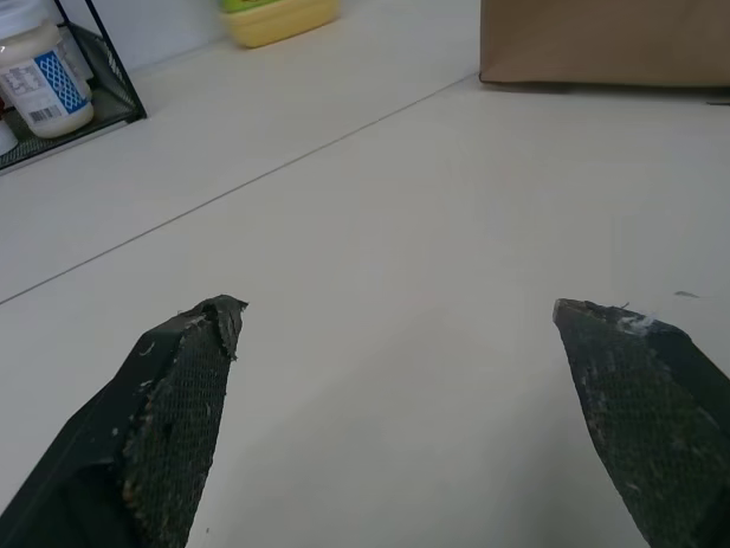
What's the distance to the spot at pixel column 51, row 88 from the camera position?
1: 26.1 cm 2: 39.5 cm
2: 39.5 cm
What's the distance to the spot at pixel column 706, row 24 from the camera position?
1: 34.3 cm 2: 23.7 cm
2: 23.7 cm
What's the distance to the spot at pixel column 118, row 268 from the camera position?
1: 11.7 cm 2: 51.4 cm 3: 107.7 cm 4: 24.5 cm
4: 24.5 cm
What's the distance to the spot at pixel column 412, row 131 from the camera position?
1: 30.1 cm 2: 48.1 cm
1: 30.1 cm
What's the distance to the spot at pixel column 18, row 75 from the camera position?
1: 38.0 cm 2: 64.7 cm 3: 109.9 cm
1: 38.0 cm
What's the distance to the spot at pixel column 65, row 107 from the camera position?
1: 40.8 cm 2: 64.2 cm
1: 40.8 cm
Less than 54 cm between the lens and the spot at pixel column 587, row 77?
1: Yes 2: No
1: Yes
